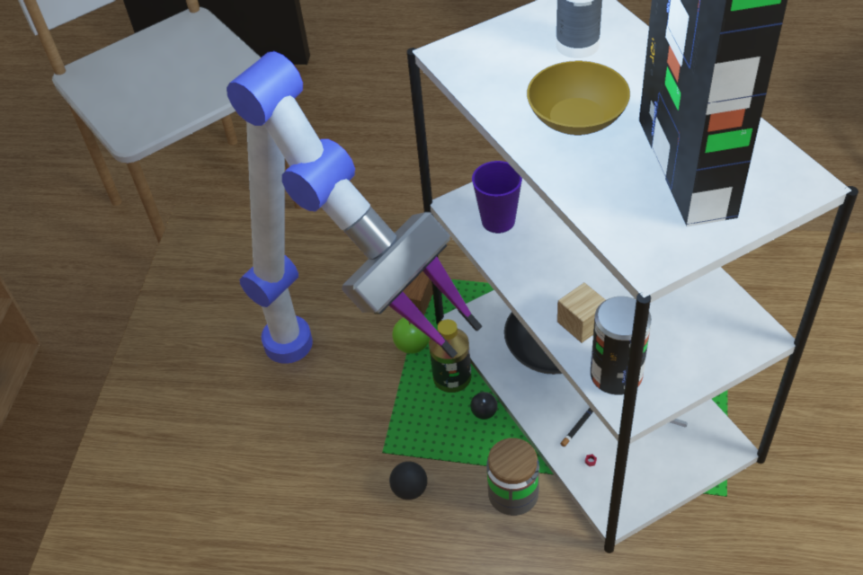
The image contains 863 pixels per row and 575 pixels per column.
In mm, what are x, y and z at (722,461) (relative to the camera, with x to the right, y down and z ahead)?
(429, 257, 1517)

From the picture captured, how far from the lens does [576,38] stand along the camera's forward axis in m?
1.25

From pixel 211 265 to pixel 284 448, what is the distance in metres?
0.43

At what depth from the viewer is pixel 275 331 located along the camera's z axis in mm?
1670

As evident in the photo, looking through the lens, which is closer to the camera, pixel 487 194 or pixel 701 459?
pixel 487 194

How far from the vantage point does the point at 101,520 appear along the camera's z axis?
1.55 metres

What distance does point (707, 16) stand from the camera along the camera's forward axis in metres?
0.92

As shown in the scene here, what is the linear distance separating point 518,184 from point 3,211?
1991 millimetres

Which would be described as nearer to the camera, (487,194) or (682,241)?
(682,241)

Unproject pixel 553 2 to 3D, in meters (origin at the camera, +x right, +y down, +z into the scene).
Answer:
(0.161, -0.377, 1.357)

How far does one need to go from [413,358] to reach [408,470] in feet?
0.81

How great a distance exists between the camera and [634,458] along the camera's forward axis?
1.53 meters

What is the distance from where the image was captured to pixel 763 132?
3.836ft

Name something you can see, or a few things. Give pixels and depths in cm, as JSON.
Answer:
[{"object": "block", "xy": [579, 311], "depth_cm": 130.9}, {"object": "ball", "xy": [484, 405], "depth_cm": 158.0}]

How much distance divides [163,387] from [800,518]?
3.314ft

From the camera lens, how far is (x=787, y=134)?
288.8cm

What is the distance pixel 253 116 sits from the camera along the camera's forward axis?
123.1 cm
